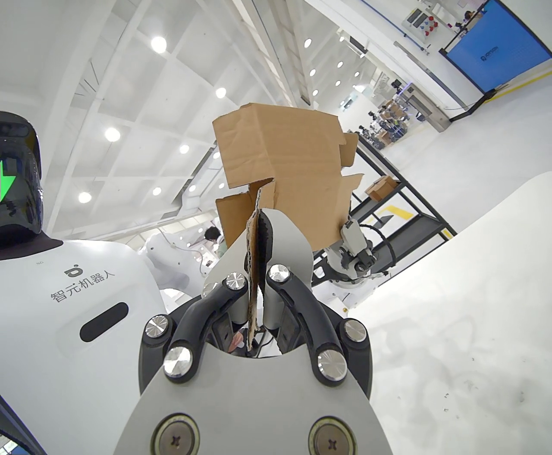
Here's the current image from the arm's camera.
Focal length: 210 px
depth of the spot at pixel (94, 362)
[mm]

Around 233 millimetres.

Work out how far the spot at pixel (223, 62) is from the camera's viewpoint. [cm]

Maybe 363.2 centimetres.

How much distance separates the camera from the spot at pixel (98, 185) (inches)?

Depth: 140.0 inches.

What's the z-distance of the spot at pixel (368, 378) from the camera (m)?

Approximately 0.065 metres.

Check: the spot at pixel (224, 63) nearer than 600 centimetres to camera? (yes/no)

yes

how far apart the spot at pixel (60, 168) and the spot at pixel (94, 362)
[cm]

Close to 393.4 centimetres.

